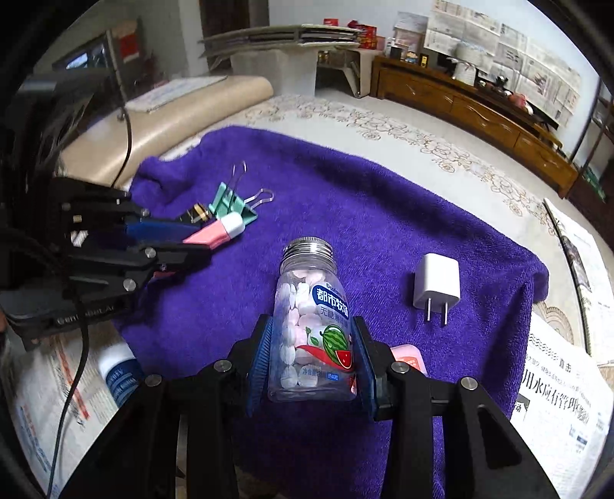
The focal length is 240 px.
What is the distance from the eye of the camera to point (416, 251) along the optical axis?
0.553 ft

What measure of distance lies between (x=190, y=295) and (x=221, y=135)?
17.7 centimetres

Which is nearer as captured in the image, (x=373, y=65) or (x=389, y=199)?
(x=389, y=199)

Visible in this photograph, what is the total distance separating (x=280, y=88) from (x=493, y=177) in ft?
4.30

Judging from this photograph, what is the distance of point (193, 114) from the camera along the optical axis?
0.29 metres

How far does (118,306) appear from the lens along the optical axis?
88 millimetres

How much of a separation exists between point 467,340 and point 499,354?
2.7 cm

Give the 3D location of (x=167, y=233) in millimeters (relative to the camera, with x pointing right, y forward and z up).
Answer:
(-103, 146, 21)

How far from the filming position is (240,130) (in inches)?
8.80

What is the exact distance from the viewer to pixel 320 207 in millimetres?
193

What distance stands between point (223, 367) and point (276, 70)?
4.765 feet

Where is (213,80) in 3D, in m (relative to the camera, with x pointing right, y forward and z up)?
(-0.218, 0.375, 0.403)

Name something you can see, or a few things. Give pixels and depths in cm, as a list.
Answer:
- white charger plug (438,286): 12.6 cm

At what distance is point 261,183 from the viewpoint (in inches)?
8.29

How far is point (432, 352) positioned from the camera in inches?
5.01

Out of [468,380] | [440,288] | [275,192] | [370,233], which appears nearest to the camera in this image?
[468,380]

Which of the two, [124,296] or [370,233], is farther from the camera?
[370,233]

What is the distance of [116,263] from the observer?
0.09 metres
